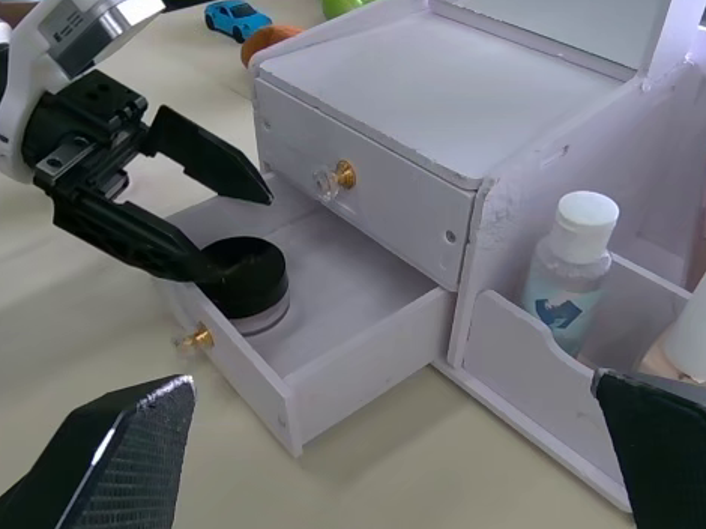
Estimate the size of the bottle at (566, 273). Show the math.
Real size ~ 5.7 cm
Edge pixels: (549, 327), (594, 193)
Size in pixels = sqrt((594 - 549)**2 + (327 - 193)**2) = 141 px
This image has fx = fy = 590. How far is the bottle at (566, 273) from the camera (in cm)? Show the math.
Depth = focal length * real size / size in pixels = 590 * 5.7 / 141 = 23.9 cm
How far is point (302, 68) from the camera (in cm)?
30.4
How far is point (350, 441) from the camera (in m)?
0.291
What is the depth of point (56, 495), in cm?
6.3
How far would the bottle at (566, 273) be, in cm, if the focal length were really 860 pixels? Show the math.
Depth = focal length * real size / size in pixels = 860 * 5.7 / 141 = 34.8 cm
